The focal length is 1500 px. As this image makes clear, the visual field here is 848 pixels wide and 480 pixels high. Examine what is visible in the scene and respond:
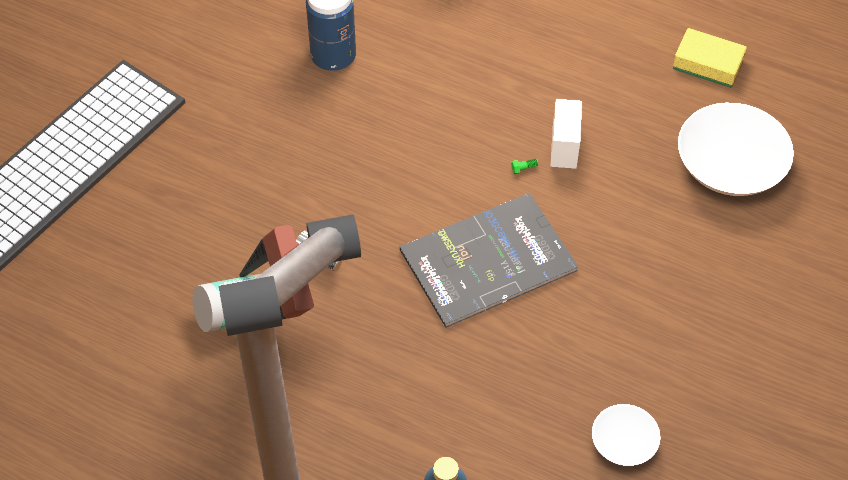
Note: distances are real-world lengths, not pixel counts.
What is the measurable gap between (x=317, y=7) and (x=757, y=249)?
73.6 centimetres

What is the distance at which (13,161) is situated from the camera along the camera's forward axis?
222.1 cm

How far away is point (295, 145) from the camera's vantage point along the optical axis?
226.0 cm

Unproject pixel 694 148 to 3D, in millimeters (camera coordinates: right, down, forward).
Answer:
(405, -137, 2240)

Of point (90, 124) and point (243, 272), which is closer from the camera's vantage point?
point (243, 272)

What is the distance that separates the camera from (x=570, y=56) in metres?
2.361

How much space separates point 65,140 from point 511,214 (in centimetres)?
67.8

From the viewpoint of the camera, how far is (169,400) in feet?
6.616

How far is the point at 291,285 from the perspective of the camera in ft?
5.179

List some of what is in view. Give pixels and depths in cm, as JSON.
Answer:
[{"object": "bowl", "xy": [626, 434], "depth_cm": 198.5}, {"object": "box", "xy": [566, 133], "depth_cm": 219.2}]

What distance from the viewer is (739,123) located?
2.256 meters

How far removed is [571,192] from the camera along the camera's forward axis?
221.2cm

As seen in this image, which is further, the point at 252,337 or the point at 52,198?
the point at 52,198

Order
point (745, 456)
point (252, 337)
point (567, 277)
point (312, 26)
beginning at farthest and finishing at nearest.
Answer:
point (312, 26), point (567, 277), point (745, 456), point (252, 337)

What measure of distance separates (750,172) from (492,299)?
452 millimetres

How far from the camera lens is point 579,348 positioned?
2063 millimetres

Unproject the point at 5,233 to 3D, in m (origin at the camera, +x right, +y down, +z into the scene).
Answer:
(-0.601, -0.009, 2.148)
